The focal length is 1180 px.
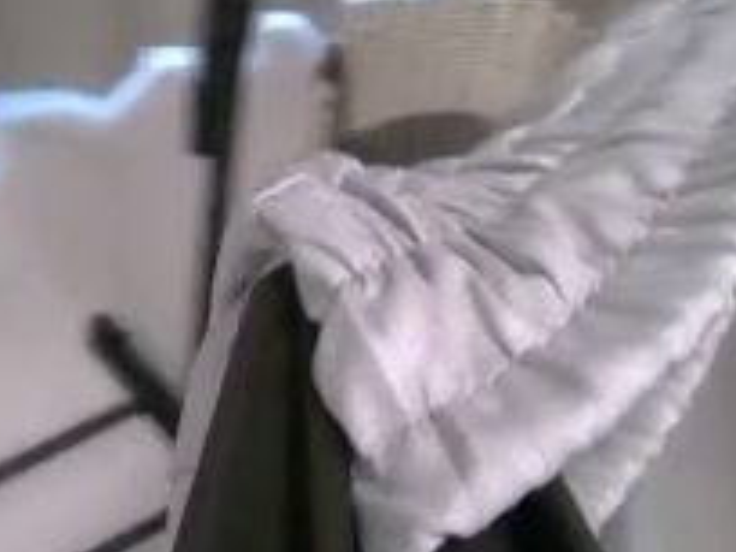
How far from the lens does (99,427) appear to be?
50.61 inches

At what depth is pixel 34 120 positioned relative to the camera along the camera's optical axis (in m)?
1.615

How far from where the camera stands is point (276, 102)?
175.4cm

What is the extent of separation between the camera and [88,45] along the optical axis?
158.5cm

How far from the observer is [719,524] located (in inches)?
53.46

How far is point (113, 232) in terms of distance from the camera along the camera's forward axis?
1512 millimetres

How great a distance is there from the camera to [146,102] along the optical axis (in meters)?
1.693

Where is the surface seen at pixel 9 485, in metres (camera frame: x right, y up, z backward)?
(-0.385, -0.225, -1.216)

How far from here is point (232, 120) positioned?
0.945 m

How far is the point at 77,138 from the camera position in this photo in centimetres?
161.3
